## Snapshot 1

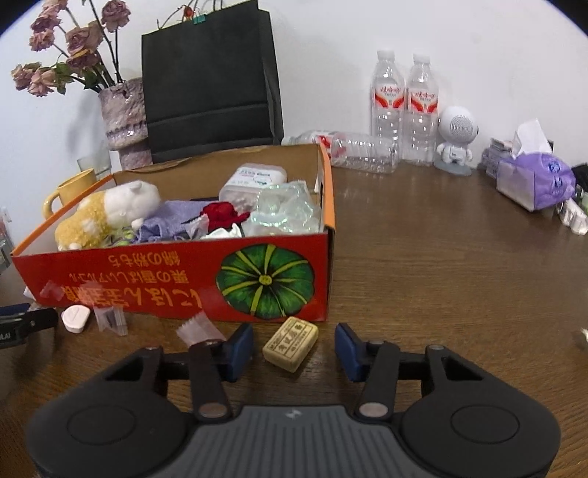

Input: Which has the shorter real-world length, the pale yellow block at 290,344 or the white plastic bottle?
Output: pale yellow block
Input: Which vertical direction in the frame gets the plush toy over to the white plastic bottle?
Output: up
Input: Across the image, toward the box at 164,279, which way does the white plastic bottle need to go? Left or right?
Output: left
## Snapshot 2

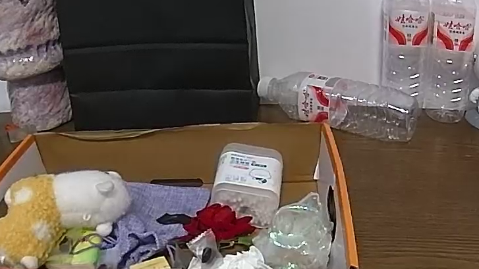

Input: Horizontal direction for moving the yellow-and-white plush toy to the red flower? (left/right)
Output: right
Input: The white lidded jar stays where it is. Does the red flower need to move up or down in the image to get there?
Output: up
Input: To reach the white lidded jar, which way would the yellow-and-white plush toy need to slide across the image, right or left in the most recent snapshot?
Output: right
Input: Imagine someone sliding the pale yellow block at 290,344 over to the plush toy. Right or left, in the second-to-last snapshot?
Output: left
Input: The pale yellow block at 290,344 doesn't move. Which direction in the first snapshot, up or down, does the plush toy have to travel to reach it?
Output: down
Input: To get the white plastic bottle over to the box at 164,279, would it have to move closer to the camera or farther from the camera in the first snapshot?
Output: closer
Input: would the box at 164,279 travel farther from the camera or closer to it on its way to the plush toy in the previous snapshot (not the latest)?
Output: farther
